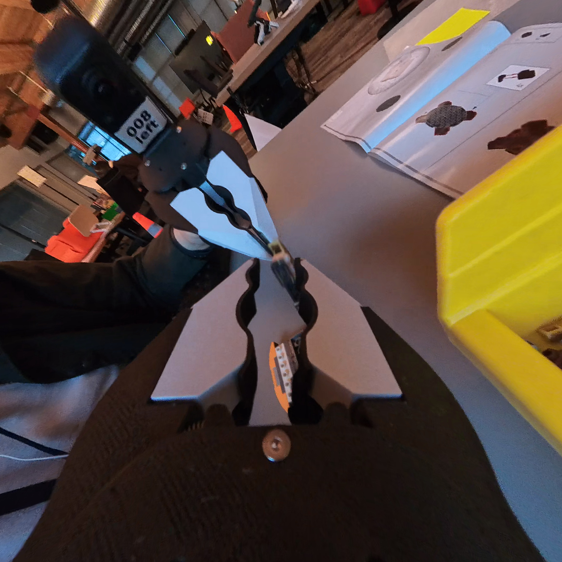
[INFO] depth to the spot at pixel x=362, y=96: 394 mm
[INFO] the spot at pixel x=261, y=372 distance from viewpoint: 220 mm
[INFO] line length the spot at pixel x=170, y=289 to the spot at pixel x=508, y=408: 389 mm
[INFO] the spot at pixel x=102, y=259 z-depth: 2524 mm
[INFO] true distance the spot at pixel x=102, y=259 to the spot at pixel x=374, y=200: 3042 mm
